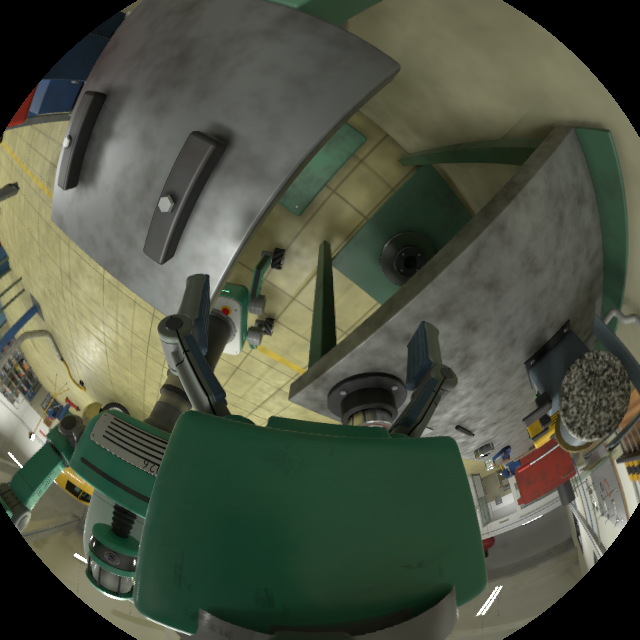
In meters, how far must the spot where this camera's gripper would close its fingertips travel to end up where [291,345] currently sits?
1.383

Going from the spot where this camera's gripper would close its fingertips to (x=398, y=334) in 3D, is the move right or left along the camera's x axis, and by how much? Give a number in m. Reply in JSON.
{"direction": "right", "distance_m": 0.106}

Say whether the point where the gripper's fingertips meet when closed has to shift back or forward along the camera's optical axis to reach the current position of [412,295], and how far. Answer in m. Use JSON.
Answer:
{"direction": "forward", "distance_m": 0.126}

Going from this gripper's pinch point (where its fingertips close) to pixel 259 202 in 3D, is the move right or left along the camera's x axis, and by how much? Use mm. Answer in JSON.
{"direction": "left", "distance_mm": 39}

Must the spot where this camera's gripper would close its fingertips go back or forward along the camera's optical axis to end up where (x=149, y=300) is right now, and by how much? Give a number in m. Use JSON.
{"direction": "forward", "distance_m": 0.049}

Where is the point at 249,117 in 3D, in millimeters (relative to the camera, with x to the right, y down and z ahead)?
(-45, -128, 94)

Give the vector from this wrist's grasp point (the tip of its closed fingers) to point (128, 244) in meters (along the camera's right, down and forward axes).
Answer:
(-0.173, -0.065, 0.013)

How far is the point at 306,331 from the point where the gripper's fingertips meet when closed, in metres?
1.289

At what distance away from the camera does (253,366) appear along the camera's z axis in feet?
5.342

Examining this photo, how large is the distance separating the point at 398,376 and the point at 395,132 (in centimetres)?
96.9

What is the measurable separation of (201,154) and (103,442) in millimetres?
649

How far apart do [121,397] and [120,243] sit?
3843 millimetres

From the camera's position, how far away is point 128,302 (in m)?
1.302

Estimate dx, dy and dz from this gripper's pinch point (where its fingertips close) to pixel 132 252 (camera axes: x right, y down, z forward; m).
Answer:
(-0.170, -0.058, 0.018)

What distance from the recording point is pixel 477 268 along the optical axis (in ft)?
0.720

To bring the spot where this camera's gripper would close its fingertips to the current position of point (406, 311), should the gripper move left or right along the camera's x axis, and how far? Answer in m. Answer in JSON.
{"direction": "right", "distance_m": 0.108}

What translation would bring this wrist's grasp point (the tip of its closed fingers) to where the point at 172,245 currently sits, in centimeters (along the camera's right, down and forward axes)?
(-10.7, -5.1, 0.5)

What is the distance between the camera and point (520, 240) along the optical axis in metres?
0.189

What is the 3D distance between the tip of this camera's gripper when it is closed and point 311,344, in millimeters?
353

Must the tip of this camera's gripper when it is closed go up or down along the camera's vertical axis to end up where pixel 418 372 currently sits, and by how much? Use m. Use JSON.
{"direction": "down", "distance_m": 0.030}
